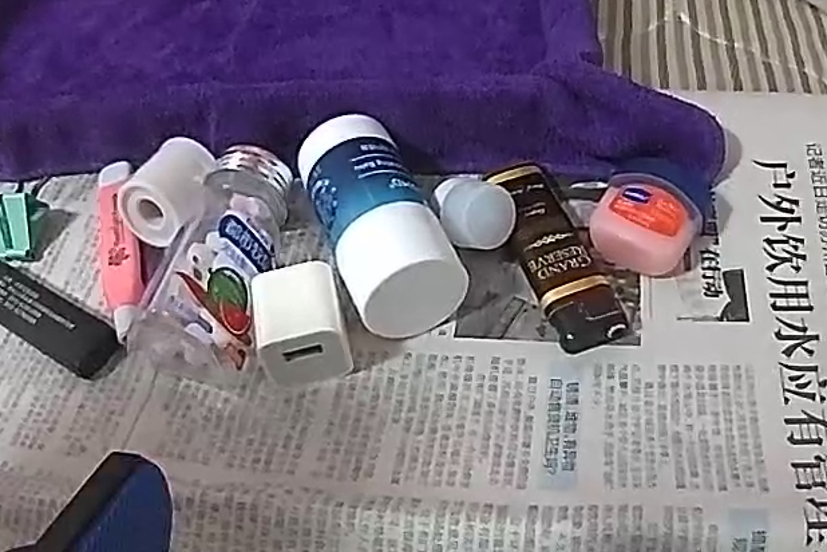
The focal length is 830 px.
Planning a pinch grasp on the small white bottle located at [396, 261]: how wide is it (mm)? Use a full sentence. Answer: The width across the small white bottle located at [396, 261] works out to 34mm.
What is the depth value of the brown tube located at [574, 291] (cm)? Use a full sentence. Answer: Along the camera's viewing axis, the brown tube located at [574, 291] is 26.1cm out.
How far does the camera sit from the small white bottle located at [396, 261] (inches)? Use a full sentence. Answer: From the lens, the small white bottle located at [396, 261] is about 9.5in away.
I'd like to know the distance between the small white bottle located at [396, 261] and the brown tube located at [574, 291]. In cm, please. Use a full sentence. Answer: distance from the small white bottle located at [396, 261] to the brown tube located at [574, 291] is roughly 5.8cm
